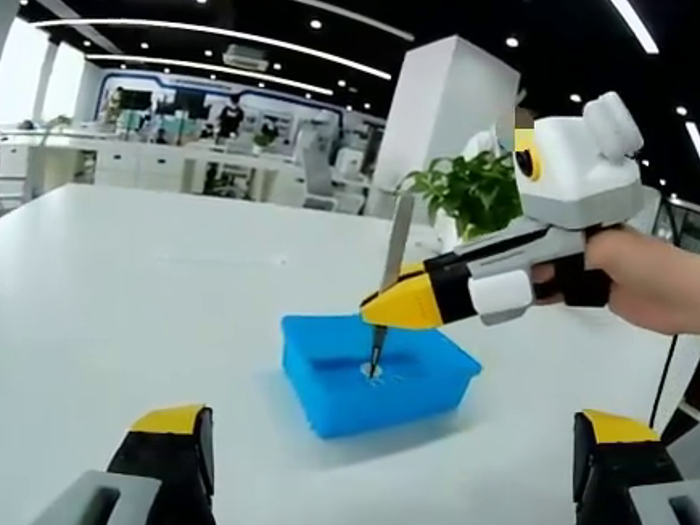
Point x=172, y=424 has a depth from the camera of 0.09 meters.
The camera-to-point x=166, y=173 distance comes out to 2.19 meters.
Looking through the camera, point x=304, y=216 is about 1.07 meters away.
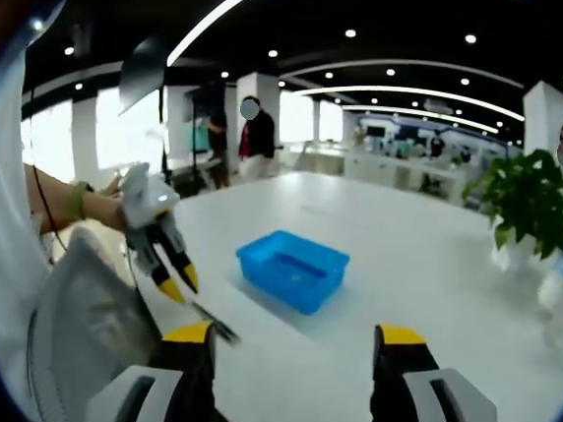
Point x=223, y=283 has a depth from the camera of 0.36 meters.
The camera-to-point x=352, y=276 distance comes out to 0.37 meters.
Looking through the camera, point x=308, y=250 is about 0.40 meters away.
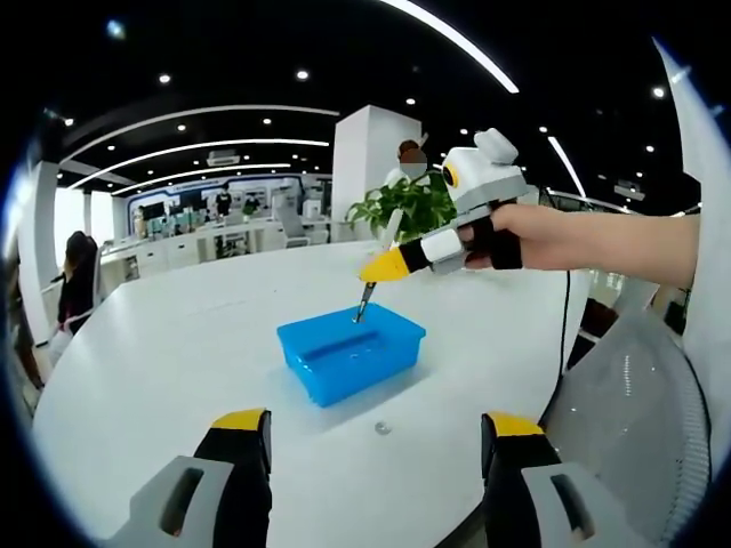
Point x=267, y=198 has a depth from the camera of 4.30 meters.
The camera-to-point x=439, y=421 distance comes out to 0.23 meters.
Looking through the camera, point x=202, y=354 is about 0.31 meters away.
